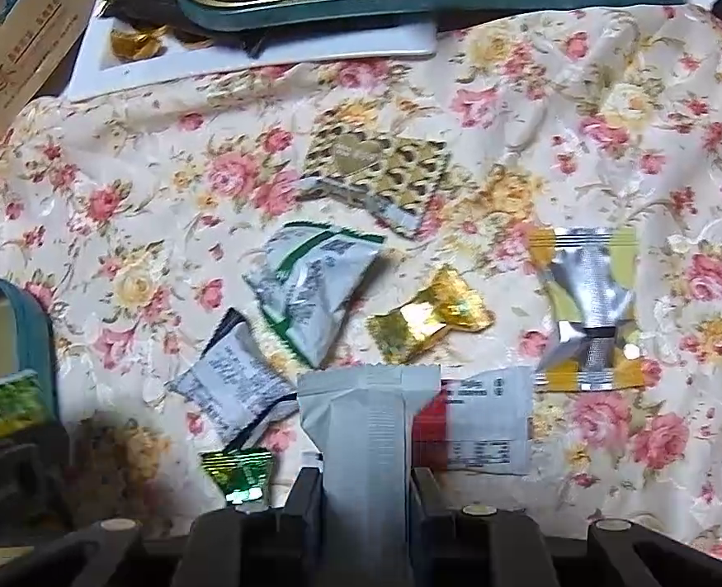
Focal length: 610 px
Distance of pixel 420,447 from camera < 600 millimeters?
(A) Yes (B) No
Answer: A
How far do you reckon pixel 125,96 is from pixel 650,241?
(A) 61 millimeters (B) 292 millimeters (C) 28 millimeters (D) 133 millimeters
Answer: B
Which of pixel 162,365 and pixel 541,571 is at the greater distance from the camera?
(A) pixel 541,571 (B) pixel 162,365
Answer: B
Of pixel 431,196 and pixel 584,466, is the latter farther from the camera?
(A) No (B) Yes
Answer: A
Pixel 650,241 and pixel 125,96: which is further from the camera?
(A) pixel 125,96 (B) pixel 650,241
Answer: A
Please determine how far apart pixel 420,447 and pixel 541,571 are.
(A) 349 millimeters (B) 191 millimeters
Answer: B
